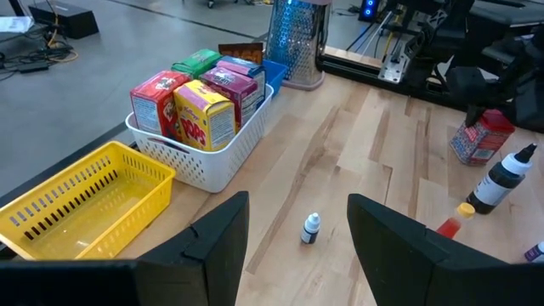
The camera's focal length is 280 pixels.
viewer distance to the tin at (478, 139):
45.7 centimeters
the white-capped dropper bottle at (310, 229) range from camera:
32.4 centimeters
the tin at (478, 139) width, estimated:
6.1 centimeters
